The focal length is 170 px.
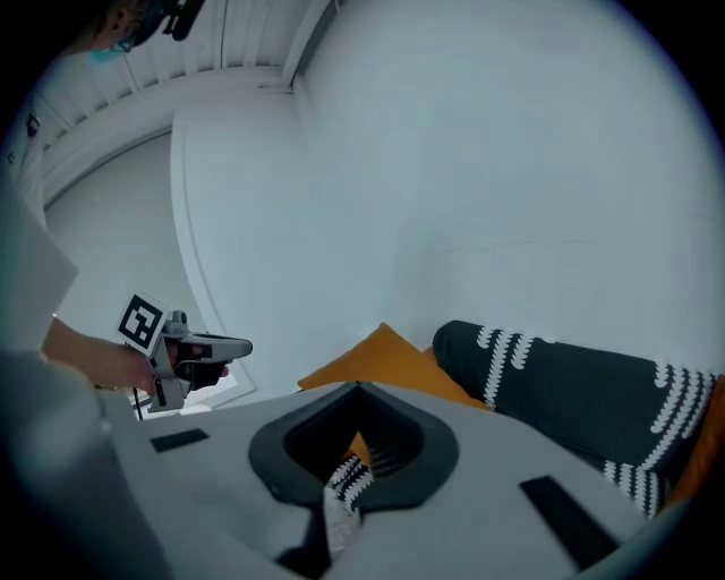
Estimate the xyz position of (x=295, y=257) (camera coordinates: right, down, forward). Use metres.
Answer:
(-0.462, -0.252, 1.111)

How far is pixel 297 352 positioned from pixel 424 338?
0.905 meters

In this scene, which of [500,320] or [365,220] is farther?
[365,220]

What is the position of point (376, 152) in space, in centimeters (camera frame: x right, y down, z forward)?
(6.8, -69.1, 68.9)

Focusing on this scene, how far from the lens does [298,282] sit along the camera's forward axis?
3.749 feet

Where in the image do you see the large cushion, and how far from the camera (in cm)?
[380, 357], 54.3 cm

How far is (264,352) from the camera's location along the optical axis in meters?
1.073

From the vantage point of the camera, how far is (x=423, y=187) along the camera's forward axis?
0.582m

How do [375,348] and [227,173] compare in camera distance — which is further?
[227,173]

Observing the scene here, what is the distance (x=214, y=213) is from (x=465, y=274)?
139.9cm

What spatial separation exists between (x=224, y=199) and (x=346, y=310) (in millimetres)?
1167

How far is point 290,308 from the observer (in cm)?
113.6

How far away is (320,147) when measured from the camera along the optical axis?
1.035 meters

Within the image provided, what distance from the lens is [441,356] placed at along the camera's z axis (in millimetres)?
636

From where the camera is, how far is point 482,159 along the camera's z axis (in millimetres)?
374

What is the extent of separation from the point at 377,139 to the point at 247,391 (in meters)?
1.761

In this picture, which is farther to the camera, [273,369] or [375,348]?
[273,369]

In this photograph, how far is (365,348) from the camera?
57.8cm
